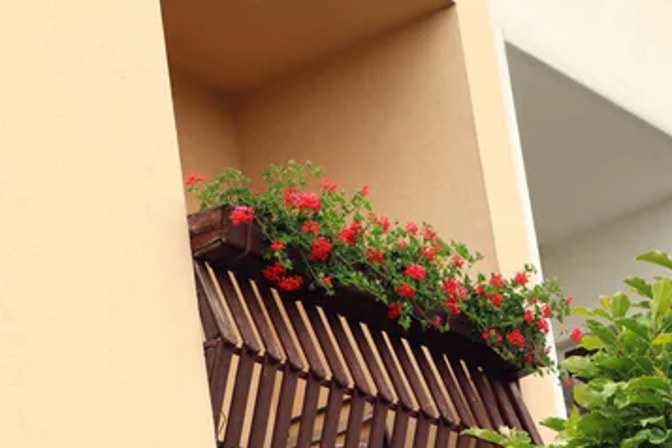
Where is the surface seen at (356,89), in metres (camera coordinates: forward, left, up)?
(21.44, -0.12, 0.75)

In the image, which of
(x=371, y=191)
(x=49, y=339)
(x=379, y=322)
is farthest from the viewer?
(x=371, y=191)

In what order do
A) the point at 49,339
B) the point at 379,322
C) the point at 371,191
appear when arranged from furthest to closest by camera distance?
1. the point at 371,191
2. the point at 379,322
3. the point at 49,339

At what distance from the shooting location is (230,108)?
881 inches

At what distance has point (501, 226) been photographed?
65.4 ft

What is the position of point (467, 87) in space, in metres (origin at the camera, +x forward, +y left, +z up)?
(20.53, -0.70, 0.73)

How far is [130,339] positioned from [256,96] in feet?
23.7

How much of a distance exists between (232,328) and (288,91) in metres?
6.15

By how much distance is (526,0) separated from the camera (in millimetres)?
22348

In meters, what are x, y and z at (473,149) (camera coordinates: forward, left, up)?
(20.23, -0.72, 0.39)

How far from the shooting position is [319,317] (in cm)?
1716

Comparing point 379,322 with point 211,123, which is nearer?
point 379,322

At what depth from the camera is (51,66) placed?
1566 centimetres

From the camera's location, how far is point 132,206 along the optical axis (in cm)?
1574

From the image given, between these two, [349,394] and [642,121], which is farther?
[642,121]

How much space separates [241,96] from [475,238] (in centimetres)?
288

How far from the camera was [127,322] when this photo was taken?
599 inches

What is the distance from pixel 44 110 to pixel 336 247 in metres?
2.00

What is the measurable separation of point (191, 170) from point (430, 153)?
5.54 feet

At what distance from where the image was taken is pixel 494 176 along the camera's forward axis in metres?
20.2

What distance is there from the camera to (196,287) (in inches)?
634

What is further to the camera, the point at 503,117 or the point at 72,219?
the point at 503,117

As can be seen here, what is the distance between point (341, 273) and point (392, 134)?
13.6ft
